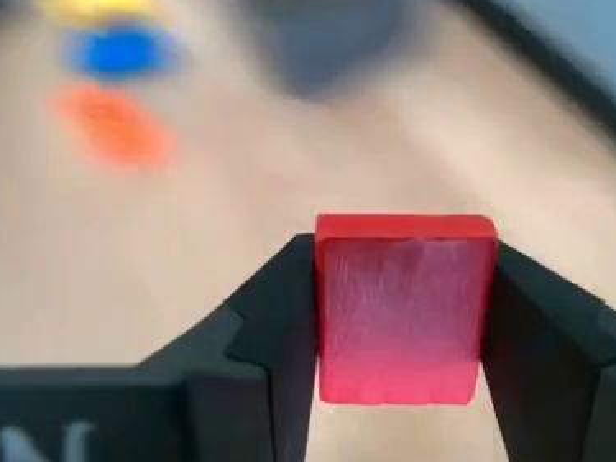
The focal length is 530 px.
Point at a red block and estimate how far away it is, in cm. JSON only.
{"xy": [404, 306], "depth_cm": 9.2}
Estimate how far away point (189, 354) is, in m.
0.062
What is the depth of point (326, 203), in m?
0.359
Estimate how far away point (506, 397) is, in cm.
7.9
